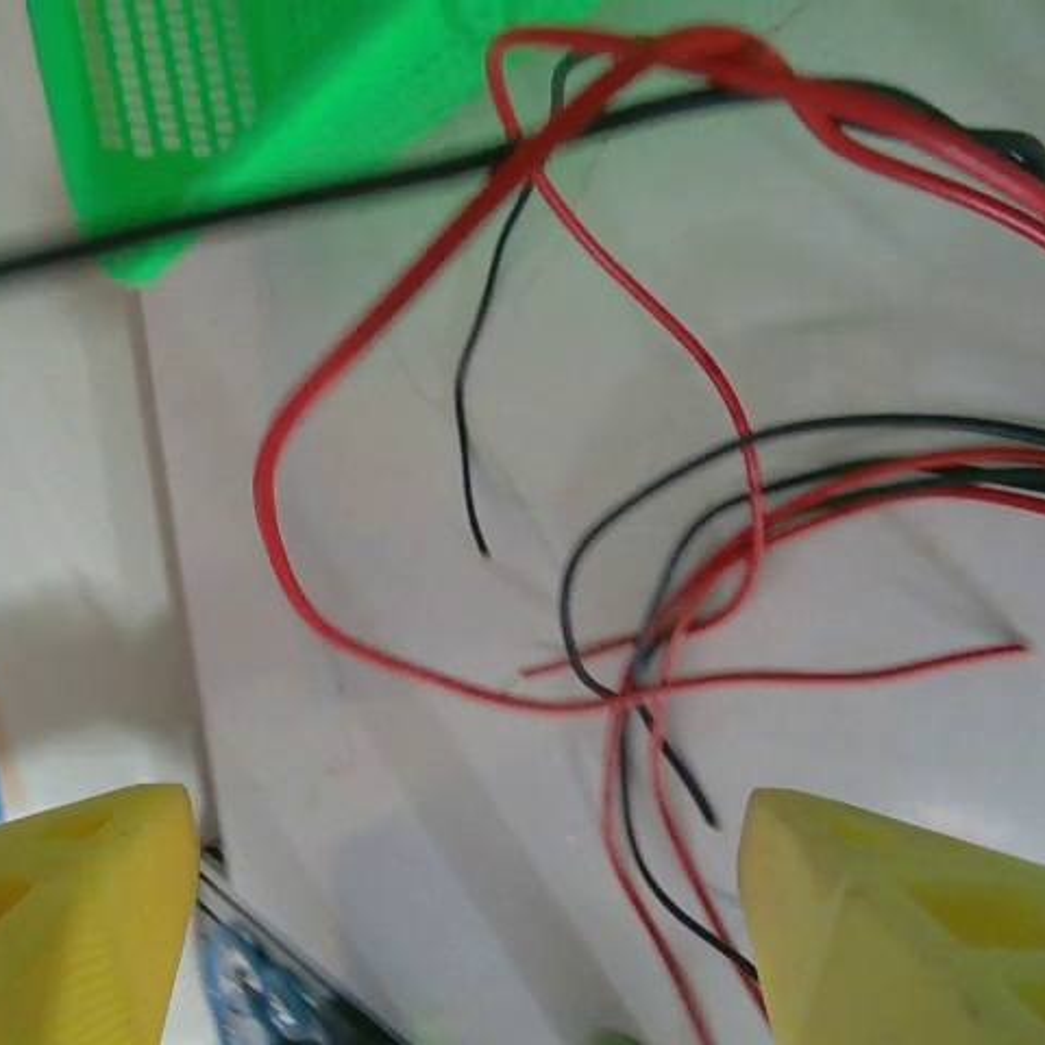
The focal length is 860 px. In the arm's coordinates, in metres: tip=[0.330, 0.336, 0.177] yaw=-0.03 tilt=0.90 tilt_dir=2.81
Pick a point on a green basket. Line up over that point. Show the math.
Green basket: pixel (188, 103)
Spot straight below the gripper: (1012, 570)
Offset right in the image ≈ -0.321 m
Offset up in the image ≈ 0.147 m
Image right, in the arm's axes = (cos(yaw), sin(yaw)) = (cos(-0.03), sin(-0.03)) = (1.000, -0.030)
Image up, in the arm's axes = (-sin(yaw), cos(yaw)) = (0.030, 1.000)
Move = offset right · image right + offset up · image up = -0.321 · (1.000, -0.030) + 0.147 · (0.030, 1.000) = (-0.317, 0.157) m
Goal = tip + move = (0.330, 0.336) + (-0.317, 0.157) = (0.013, 0.493) m
Distance to move = √((-0.317)² + 0.157²) = 0.354 m
Lined up before moving (within 0.02 m)? 0.354 ≥ 0.02, so no
